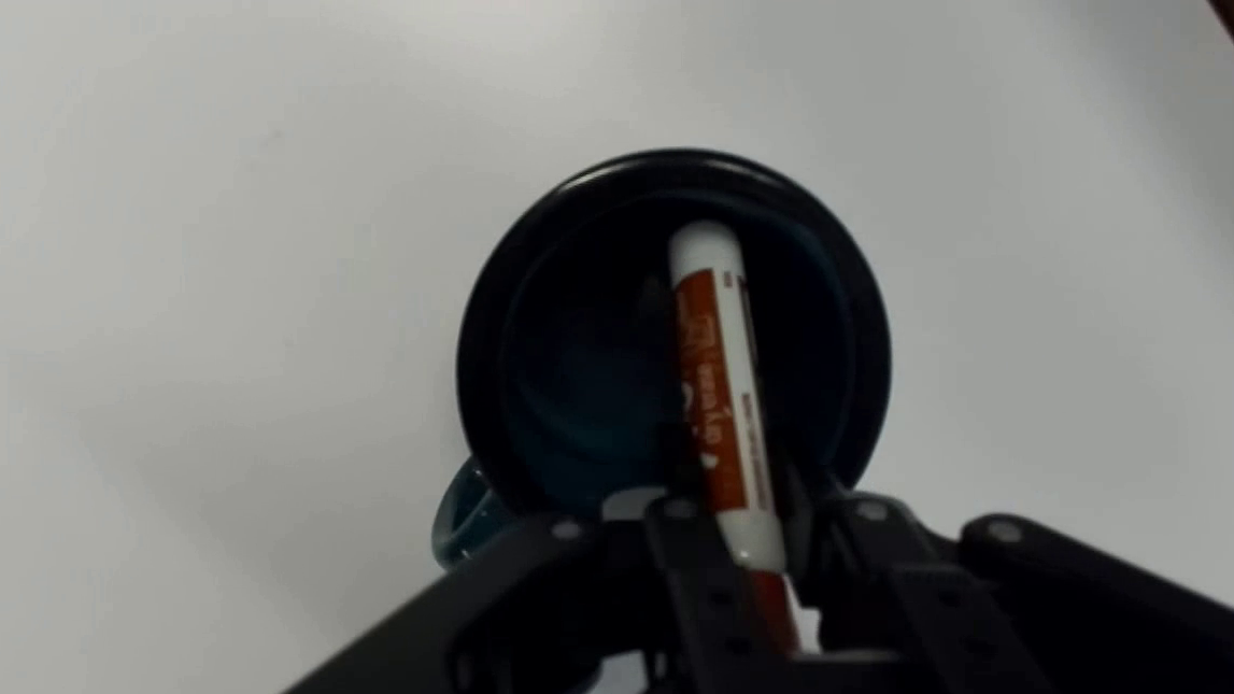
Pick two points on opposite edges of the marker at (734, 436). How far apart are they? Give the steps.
Actual size ~ 1.4 cm
Edges: (695, 442), (763, 433)
Apparent size = sqrt((763 - 695)**2 + (442 - 433)**2) = 69 px
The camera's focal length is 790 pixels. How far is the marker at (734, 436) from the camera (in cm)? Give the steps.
Depth = focal length * actual size / apparent size = 790 * 1.4 / 69 = 16.0 cm
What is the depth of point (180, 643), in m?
0.278
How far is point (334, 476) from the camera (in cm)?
27.1
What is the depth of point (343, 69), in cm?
24.5
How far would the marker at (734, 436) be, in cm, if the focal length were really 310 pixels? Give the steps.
Depth = focal length * actual size / apparent size = 310 * 1.4 / 69 = 6.3 cm
